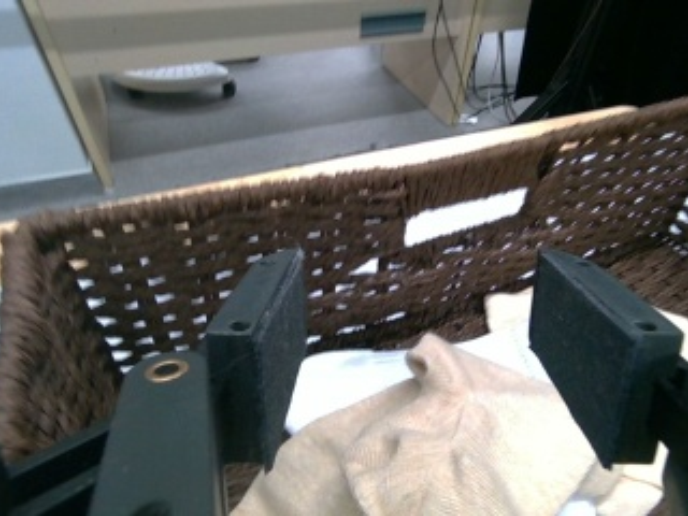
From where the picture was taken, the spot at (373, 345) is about 0.27 m away.
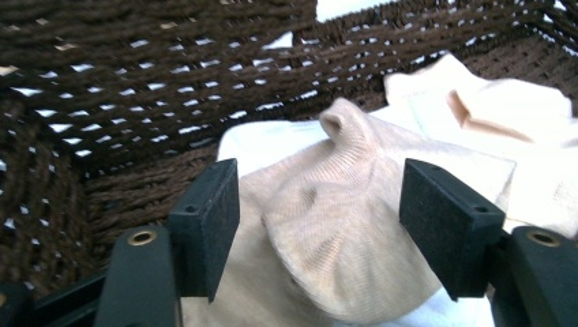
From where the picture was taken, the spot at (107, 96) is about 0.14 m away.
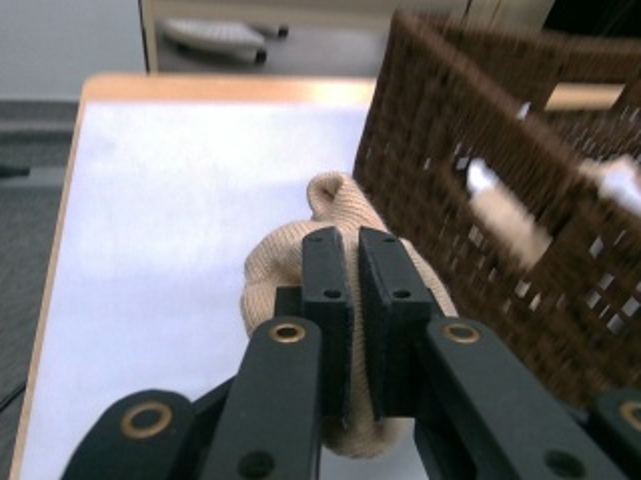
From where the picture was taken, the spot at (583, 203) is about 0.16 m away.
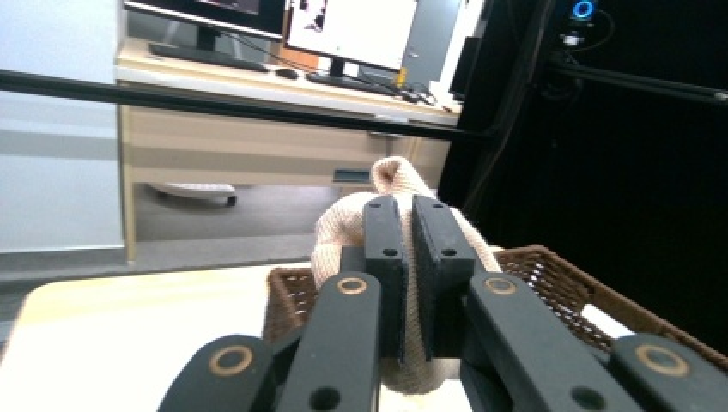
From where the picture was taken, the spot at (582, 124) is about 1.36 m away.
